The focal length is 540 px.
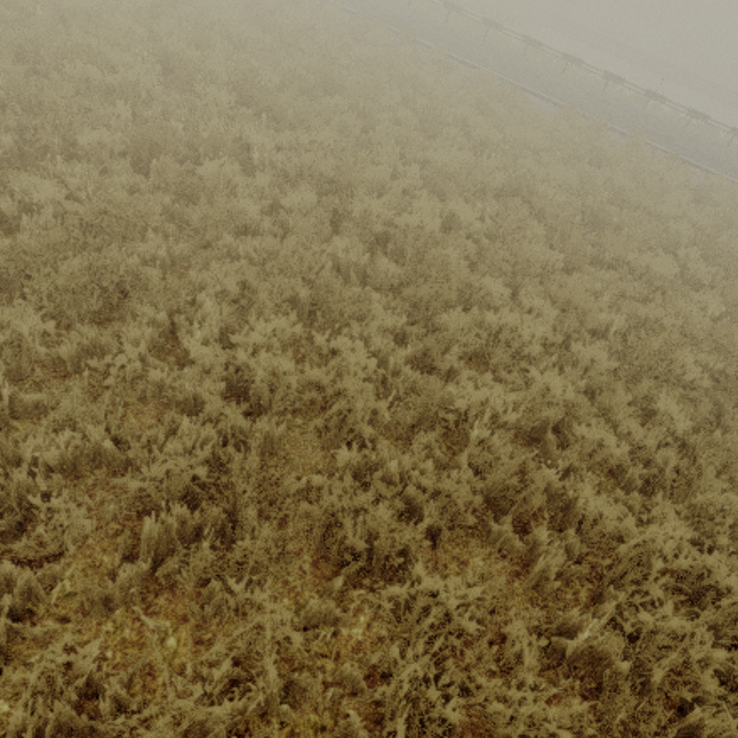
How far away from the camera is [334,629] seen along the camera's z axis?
3.45 m

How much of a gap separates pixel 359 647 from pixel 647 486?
3.37 meters

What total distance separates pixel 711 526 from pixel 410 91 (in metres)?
11.9

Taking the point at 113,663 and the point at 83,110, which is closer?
the point at 113,663

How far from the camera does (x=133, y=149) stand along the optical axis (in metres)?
6.99

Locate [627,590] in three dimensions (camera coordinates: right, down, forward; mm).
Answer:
(1960, 1674, 3888)

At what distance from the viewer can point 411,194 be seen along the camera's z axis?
8.58m

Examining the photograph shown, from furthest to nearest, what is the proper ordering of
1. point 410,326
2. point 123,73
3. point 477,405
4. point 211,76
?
point 211,76, point 123,73, point 410,326, point 477,405

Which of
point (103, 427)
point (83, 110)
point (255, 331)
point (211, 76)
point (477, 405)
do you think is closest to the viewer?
point (103, 427)

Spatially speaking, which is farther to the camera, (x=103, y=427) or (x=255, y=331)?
(x=255, y=331)

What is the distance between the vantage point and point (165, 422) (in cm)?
396

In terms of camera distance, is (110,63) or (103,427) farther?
(110,63)

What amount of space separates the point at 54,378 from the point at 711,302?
28.2 feet

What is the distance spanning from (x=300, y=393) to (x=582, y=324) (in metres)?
4.04

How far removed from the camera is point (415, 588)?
3478mm

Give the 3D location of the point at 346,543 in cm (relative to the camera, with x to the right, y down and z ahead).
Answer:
(-13, 114, 357)

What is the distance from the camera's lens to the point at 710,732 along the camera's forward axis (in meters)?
3.15

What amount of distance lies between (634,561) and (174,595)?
3.54 metres

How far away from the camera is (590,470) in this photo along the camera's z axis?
4.63 metres

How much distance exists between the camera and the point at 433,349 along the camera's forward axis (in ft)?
17.4

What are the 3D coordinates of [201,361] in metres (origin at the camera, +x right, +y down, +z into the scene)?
(-1.31, -0.06, 4.48)

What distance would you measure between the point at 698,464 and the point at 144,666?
4.84m

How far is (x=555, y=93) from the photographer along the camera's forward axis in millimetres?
18716
